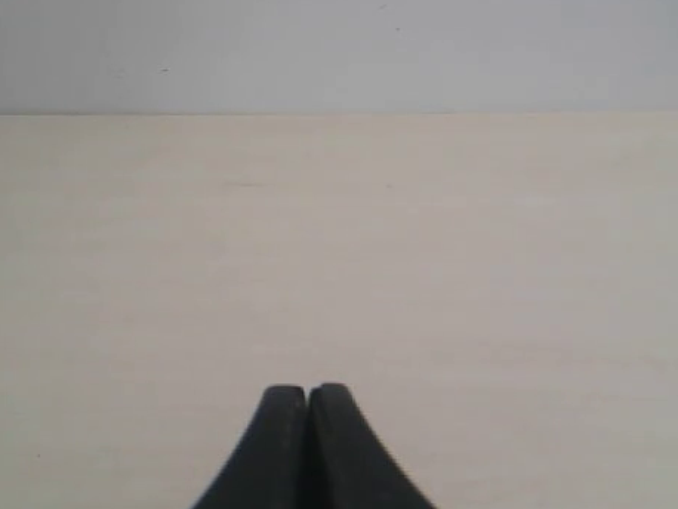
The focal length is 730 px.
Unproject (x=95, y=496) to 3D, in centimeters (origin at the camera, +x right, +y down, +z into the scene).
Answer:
(-10.8, 10.7, 32.2)

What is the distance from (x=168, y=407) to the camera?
370 mm

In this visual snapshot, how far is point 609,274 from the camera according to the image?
482 mm

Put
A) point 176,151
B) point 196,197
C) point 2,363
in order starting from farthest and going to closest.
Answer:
1. point 176,151
2. point 196,197
3. point 2,363

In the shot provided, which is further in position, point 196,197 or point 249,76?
point 249,76

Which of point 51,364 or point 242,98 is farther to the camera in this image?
point 242,98

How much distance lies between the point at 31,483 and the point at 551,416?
25.0 cm

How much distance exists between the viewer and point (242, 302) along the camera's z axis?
1.455 feet

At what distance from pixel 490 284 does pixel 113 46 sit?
40.8 centimetres

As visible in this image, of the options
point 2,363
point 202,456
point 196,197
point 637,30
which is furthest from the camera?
point 637,30

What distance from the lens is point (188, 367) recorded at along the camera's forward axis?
394 millimetres

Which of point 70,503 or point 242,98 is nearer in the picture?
point 70,503

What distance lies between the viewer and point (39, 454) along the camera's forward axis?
341 millimetres

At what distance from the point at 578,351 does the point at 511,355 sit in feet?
0.125

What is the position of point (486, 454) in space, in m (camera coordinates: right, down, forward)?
(0.069, 0.094, 0.352)

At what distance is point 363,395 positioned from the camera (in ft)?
1.246

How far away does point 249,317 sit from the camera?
431 mm

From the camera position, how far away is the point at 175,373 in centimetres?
39.0

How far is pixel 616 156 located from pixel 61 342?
1.543 feet

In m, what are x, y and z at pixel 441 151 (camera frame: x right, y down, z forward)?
(0.088, -0.089, 0.633)

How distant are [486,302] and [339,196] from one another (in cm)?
15.8

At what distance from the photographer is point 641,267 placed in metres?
0.490

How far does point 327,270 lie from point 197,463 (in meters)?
0.171
